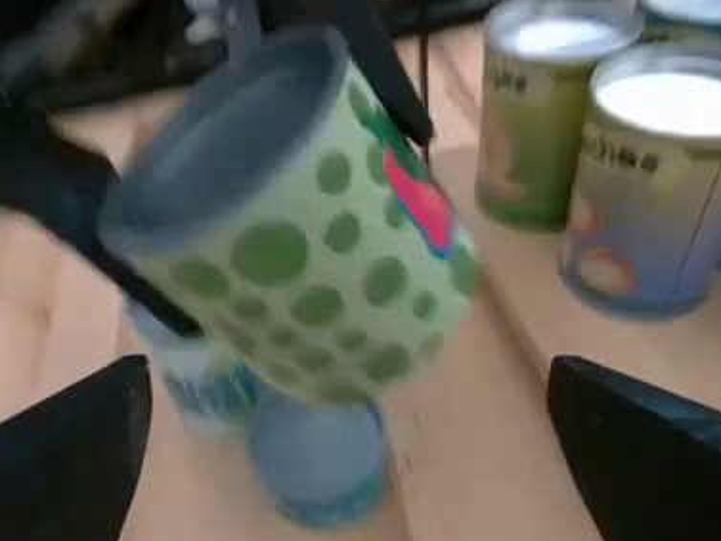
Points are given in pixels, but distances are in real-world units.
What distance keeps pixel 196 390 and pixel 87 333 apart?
127 mm

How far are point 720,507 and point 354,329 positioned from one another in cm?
6.7

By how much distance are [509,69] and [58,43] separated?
199 millimetres

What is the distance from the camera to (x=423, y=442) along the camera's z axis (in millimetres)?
305

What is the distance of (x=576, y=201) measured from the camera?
284mm

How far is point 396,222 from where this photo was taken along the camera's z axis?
0.119 m

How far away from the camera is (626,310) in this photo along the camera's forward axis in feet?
0.951

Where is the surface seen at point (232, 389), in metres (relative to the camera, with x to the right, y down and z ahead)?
(-0.061, 0.056, 0.290)

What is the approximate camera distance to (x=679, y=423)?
0.080 metres

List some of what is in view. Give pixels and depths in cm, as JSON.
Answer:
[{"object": "green-dotted can", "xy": [306, 238], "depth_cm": 10.8}]

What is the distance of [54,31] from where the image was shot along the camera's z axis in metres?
0.150

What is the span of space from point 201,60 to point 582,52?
416 mm

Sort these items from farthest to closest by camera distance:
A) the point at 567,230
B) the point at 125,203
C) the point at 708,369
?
the point at 567,230 → the point at 708,369 → the point at 125,203

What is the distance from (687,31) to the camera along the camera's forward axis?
0.938 feet

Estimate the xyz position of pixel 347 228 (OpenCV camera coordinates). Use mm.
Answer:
(-3, -8, 112)

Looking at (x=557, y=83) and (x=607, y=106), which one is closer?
(x=607, y=106)

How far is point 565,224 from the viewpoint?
33.1 centimetres

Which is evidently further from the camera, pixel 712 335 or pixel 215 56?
pixel 215 56
